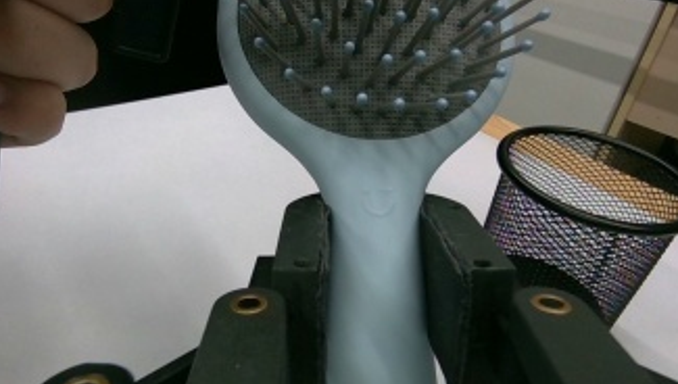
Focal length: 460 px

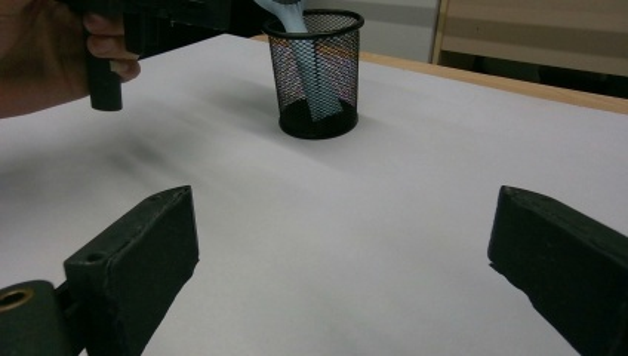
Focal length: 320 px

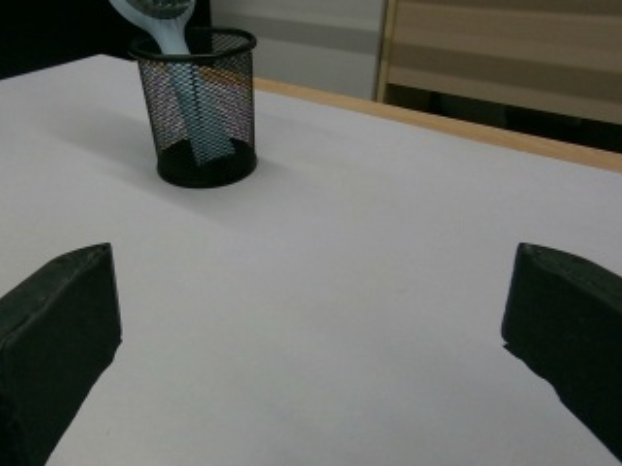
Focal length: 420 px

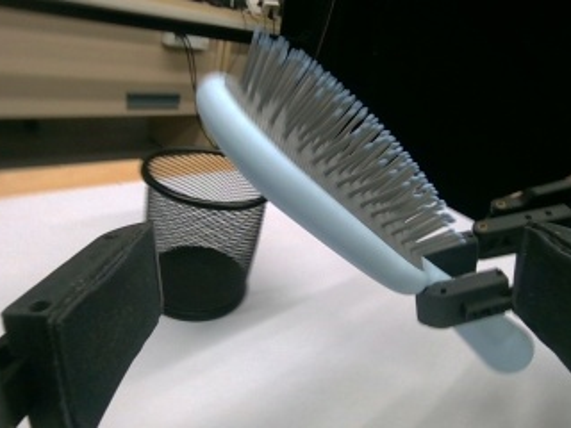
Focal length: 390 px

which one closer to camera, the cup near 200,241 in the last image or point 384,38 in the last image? The cup near 200,241 in the last image.
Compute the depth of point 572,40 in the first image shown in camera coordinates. About 52.1 inches.
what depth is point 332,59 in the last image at About 57.3 inches.
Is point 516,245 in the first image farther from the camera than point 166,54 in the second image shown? No.
